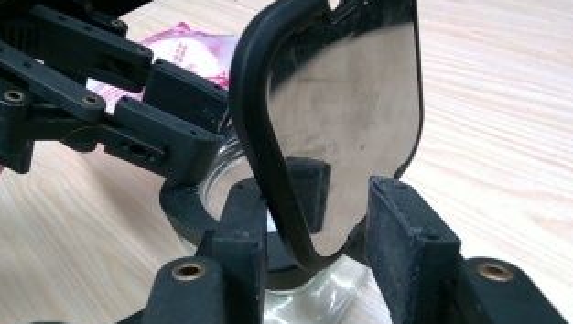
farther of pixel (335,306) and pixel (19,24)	Pixel (335,306).
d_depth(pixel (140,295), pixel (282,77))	143 millimetres.
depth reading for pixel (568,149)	261 millimetres.
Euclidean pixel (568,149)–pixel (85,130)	283 millimetres.
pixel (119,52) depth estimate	176 millimetres.
